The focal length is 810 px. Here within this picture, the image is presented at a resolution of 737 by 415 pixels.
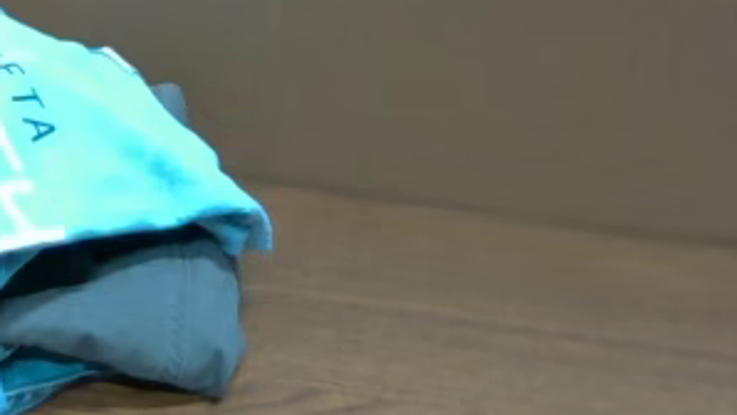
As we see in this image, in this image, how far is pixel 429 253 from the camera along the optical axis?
55.8 cm

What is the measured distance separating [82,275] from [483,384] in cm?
21.4

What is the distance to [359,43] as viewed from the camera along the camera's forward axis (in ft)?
1.878

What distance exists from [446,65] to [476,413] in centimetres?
26.8

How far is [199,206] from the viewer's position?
372 mm

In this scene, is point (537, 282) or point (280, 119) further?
point (280, 119)

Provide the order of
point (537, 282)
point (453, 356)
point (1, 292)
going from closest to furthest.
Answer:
point (1, 292) < point (453, 356) < point (537, 282)

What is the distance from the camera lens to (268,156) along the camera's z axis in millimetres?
613

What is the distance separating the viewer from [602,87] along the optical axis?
594 millimetres

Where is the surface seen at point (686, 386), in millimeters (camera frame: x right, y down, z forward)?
(170, 99, 464)

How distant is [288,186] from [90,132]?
278mm

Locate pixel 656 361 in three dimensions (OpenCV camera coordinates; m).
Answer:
(0.159, 0.088, 0.480)

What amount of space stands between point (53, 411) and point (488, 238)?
13.66 inches

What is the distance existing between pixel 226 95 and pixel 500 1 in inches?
7.75

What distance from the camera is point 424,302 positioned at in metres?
0.493

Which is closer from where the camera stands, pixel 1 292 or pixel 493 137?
pixel 1 292

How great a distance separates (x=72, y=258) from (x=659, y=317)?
36.6cm

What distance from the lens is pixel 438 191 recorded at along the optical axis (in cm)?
63.1

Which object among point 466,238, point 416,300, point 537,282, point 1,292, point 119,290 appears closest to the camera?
point 1,292

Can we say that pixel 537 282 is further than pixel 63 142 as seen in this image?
Yes

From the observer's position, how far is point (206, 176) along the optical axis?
0.385 m

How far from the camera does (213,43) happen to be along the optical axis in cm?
56.9

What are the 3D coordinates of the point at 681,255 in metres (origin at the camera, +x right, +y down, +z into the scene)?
(0.222, 0.037, 0.625)
